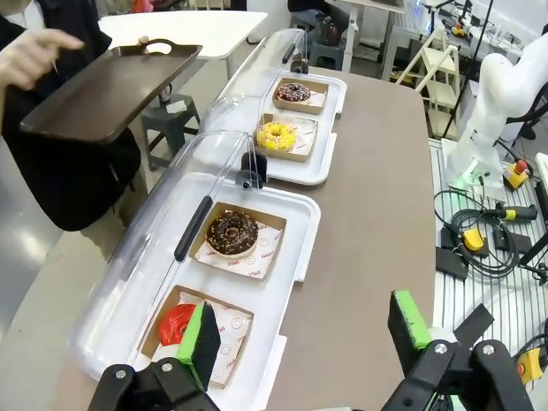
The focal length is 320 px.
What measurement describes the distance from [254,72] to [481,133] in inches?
25.93

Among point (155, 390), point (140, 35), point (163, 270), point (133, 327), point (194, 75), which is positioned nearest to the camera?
point (155, 390)

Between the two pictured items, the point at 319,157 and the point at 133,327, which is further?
the point at 319,157

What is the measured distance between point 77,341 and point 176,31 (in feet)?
4.569

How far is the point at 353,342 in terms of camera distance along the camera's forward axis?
479mm

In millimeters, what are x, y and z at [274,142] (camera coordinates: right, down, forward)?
(1, -142, 718)

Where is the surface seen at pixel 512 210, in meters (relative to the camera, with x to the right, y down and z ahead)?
(0.716, 0.014, 0.776)

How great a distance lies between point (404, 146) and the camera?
2.548 feet

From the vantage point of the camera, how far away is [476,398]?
0.274ft

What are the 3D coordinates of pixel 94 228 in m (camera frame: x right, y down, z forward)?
(-0.574, 0.072, 0.912)

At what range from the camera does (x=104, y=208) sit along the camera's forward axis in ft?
2.637

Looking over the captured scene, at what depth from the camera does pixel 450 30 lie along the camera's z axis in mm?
1806

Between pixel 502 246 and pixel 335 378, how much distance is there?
651 millimetres

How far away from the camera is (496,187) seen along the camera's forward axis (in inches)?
33.89

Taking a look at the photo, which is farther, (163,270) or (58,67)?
(58,67)

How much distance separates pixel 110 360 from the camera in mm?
303

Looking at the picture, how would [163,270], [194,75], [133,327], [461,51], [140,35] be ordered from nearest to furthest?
[133,327] < [163,270] < [140,35] < [461,51] < [194,75]

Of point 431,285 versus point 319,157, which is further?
point 319,157

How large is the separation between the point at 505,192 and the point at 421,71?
149.1 centimetres

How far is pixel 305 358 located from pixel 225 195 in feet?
1.152

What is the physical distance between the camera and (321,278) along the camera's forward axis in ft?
1.807

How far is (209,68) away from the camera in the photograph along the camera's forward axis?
282.3 cm

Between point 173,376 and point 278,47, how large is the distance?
0.803 metres
